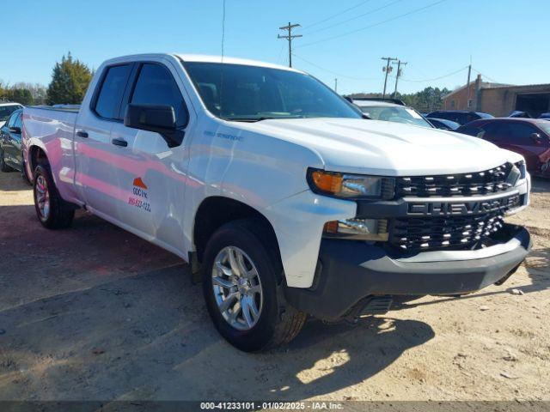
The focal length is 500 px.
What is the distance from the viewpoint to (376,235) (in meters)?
2.72

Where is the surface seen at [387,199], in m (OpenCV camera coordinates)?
(0.60, -0.03, 2.69)

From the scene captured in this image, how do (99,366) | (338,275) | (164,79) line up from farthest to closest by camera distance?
(164,79)
(99,366)
(338,275)

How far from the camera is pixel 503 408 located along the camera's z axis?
9.29 feet

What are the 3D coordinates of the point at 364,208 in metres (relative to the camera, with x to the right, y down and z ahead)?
(0.47, 0.01, 2.65)

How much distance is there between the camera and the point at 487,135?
12469mm

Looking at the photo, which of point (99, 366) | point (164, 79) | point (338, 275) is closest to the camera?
point (338, 275)

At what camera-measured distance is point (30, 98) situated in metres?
55.8

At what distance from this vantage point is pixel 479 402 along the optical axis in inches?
114

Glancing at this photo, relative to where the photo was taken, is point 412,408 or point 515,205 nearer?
point 412,408

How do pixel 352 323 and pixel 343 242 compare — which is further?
pixel 352 323

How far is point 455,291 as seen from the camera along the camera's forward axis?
9.17ft

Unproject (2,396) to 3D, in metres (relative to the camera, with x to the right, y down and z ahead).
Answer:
(-1.54, 1.08, 2.86)

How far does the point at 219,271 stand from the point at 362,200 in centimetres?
123

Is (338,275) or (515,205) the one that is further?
(515,205)

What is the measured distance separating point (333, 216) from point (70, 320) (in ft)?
7.63

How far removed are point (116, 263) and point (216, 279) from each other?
212 cm

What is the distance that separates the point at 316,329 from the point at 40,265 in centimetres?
298

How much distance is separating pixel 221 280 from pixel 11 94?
62.7 metres

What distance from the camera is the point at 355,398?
2895mm

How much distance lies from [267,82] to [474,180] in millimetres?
2010

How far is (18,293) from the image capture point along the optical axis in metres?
4.32

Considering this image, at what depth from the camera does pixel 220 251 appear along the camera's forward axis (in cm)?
334
